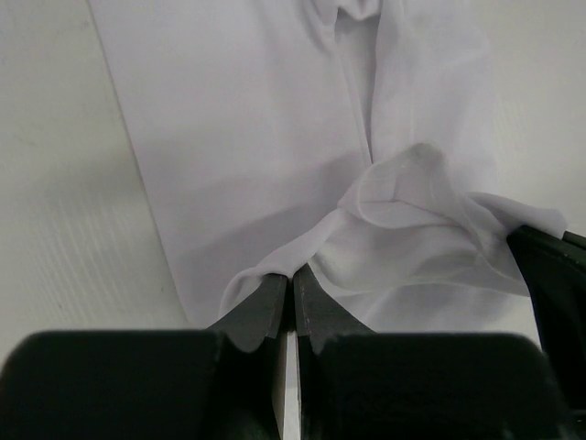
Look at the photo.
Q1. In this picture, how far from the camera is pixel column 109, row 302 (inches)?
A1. Somewhere near 7.7 inches.

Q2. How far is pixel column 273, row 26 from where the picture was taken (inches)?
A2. It's roughly 8.0 inches from the lens.

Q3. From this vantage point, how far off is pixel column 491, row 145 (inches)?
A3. It's 9.3 inches away.

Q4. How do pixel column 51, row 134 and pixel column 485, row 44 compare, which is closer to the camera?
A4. It's pixel column 51, row 134.

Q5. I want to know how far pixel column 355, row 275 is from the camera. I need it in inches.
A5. Estimated at 7.7 inches.

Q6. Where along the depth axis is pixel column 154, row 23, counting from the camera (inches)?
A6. Its depth is about 7.4 inches.

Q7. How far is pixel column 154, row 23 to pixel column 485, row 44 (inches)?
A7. Best guess: 8.0 inches.

